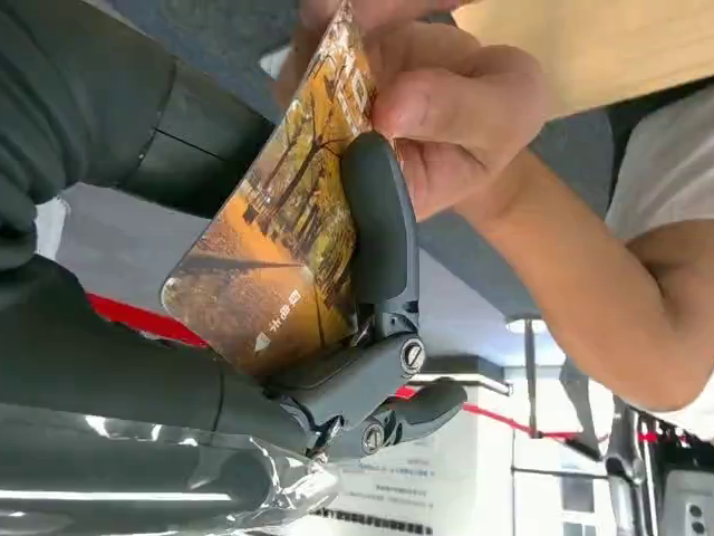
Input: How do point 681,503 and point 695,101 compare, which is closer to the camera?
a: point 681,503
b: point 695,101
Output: b
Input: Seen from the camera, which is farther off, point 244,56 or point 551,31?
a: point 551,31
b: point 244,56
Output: b
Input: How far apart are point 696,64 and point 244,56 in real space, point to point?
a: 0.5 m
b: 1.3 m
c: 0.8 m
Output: b
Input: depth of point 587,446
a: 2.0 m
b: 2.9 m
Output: b
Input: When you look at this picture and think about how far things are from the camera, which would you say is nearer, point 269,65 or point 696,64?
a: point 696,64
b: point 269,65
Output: a
